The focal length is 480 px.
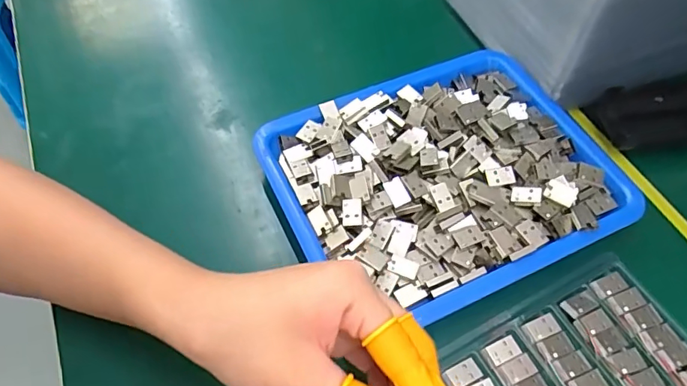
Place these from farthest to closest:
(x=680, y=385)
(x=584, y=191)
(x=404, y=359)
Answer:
(x=584, y=191) > (x=680, y=385) > (x=404, y=359)

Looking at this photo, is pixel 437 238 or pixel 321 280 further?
pixel 437 238

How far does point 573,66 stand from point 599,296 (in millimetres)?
158

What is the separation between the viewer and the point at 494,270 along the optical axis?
0.929 feet

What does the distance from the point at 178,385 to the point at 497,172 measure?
9.08 inches

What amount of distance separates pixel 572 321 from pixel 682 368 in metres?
0.061

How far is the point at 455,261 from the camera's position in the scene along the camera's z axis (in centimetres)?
29.6

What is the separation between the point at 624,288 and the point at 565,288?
36mm

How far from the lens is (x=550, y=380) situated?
0.875ft

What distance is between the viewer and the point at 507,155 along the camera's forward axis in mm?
325

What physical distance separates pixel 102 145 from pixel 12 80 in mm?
1177

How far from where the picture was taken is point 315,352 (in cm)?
19.6

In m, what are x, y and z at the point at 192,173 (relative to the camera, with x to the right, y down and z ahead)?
(-0.111, -0.014, 0.354)

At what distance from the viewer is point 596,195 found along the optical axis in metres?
0.315

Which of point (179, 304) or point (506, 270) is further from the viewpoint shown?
point (506, 270)

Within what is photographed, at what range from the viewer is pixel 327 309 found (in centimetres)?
19.8

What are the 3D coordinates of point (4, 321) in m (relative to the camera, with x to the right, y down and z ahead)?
(-0.793, 0.301, 1.129)

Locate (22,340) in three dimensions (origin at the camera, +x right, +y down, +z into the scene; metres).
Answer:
(-0.757, 0.348, 1.138)

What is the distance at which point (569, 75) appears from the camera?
1.128ft

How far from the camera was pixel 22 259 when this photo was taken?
265 mm

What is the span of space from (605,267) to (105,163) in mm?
350

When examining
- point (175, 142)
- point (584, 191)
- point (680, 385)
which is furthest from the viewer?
point (175, 142)
